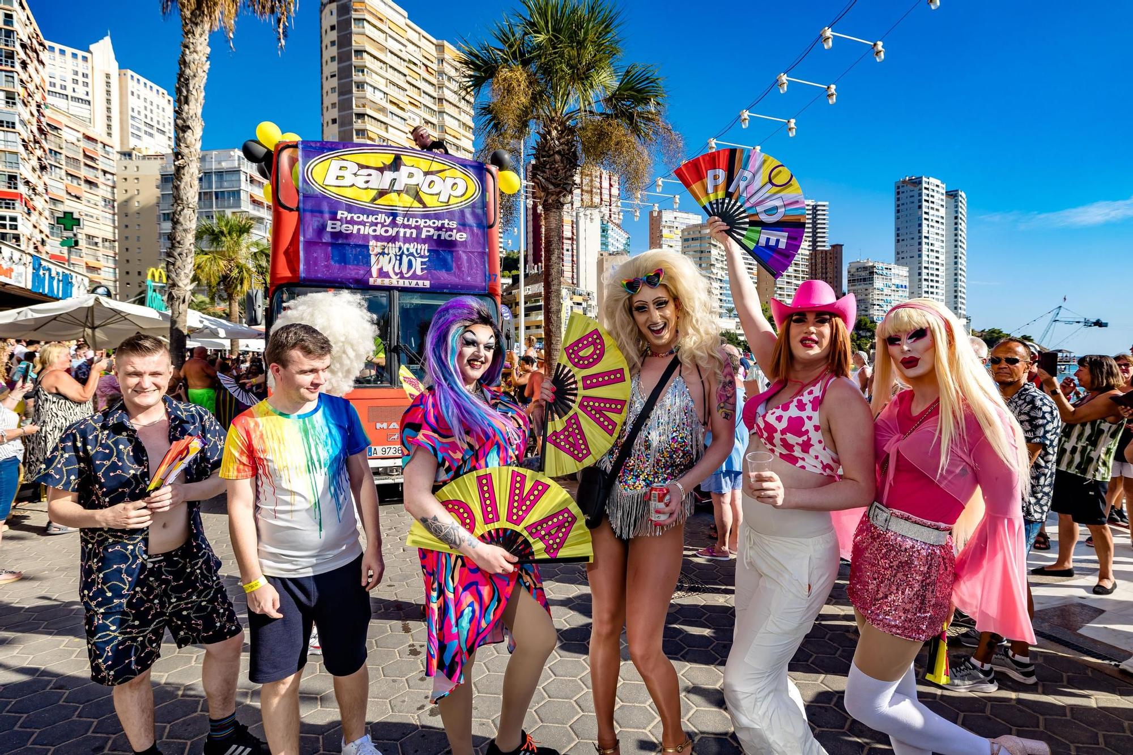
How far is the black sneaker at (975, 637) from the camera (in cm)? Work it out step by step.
Edge pixels: (954, 640), (1006, 640)
Actual size across the line of sight ≈ 33.1 cm
Size in the image = 1006 - 954 = 52 px
Focal length ≈ 570 px
Depth = focal length · actual size / size in the image = 570 · 33.1 / 52 = 362.8 cm
